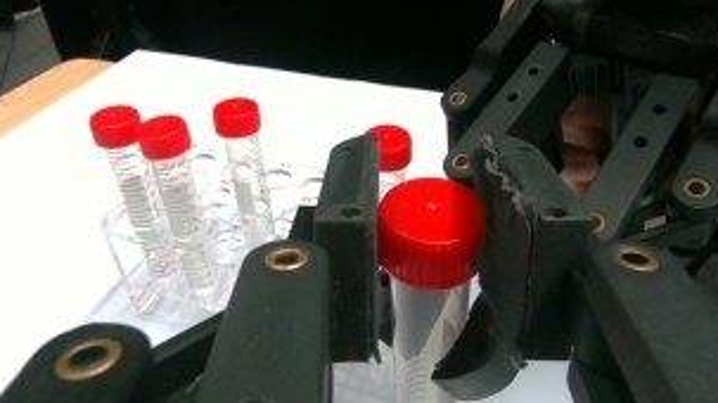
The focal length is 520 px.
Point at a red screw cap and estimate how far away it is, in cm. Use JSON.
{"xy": [167, 141], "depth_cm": 21.5}
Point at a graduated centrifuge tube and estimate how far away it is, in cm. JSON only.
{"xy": [432, 226], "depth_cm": 9.0}
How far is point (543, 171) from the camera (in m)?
0.08
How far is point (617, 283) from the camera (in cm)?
6.3
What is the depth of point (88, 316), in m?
0.29
